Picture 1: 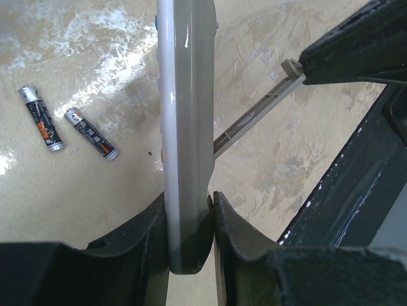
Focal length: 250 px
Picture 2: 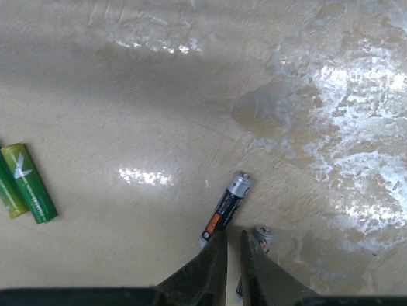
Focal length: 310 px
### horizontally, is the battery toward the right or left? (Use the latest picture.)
Left

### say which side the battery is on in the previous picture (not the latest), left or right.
Left

